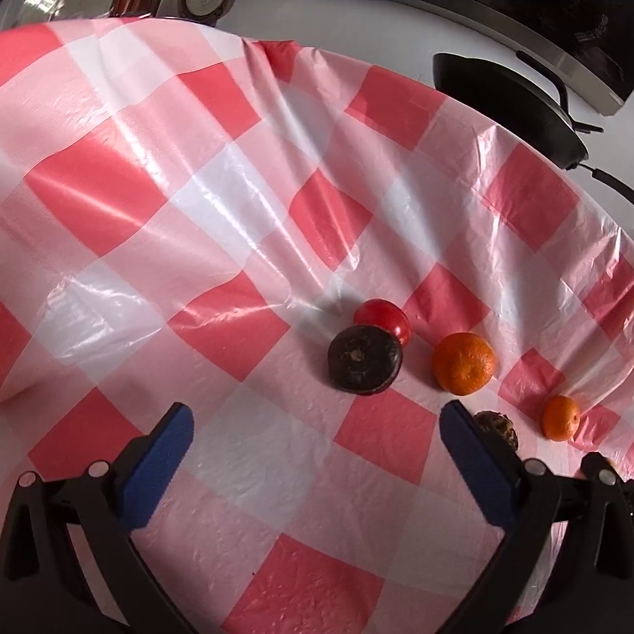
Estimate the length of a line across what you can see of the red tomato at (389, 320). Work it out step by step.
Physical span ≈ 3.7 cm
Opposite edges: (359, 307), (411, 330)
Span in the image = √((411 − 359)² + (330 − 307)²) = 57 px
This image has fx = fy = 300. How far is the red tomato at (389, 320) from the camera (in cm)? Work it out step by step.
Distance from the camera = focal length × physical span / span in the image = 300 × 3.7 / 57 = 19.5 cm
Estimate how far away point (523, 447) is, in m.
0.186
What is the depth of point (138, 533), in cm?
8.3
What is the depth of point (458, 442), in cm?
9.0
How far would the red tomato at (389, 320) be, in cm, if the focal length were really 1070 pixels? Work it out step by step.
Distance from the camera = focal length × physical span / span in the image = 1070 × 3.7 / 57 = 69.5 cm
